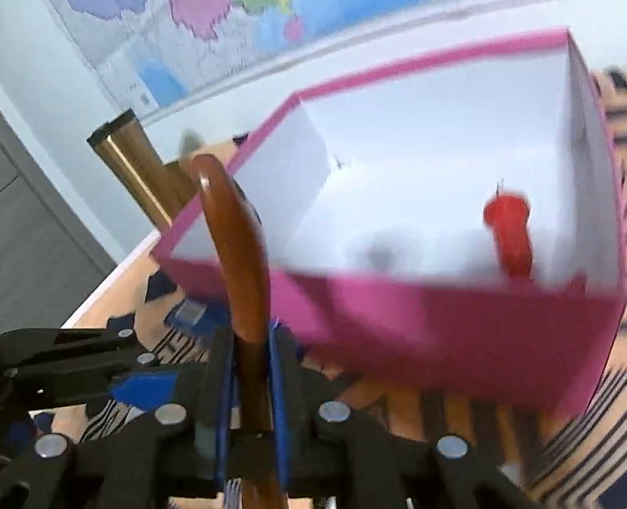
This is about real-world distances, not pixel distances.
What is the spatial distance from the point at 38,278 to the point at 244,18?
1.296m

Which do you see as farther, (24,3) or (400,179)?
(24,3)

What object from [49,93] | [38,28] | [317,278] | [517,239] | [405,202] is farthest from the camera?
[49,93]

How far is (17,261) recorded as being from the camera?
1129 millimetres

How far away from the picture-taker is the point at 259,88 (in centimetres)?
49.9

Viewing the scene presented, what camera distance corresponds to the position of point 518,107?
284mm

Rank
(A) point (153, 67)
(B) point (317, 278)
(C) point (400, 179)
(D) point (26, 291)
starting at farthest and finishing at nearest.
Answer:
1. (D) point (26, 291)
2. (A) point (153, 67)
3. (C) point (400, 179)
4. (B) point (317, 278)

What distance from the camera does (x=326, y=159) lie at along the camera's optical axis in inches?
17.22

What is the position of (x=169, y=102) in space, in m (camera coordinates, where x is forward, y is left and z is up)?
(0.615, 0.249, 0.271)

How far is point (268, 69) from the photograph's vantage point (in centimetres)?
46.2

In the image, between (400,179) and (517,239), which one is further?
(400,179)

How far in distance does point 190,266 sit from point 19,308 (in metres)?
1.362

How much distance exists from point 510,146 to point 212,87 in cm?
42.9

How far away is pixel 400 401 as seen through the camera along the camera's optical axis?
0.713ft

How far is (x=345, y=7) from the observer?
13.74 inches

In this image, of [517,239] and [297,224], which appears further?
[297,224]

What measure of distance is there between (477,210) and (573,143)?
0.118m

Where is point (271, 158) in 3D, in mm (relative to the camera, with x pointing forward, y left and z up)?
(372, 40, 95)

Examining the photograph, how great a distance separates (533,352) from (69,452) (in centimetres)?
15.5

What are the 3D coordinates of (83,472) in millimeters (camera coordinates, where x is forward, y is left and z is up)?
(56, 42, -44)

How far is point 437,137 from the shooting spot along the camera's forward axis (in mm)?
353

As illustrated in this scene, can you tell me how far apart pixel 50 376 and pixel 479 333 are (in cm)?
17.2

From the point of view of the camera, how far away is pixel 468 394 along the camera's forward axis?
0.188m
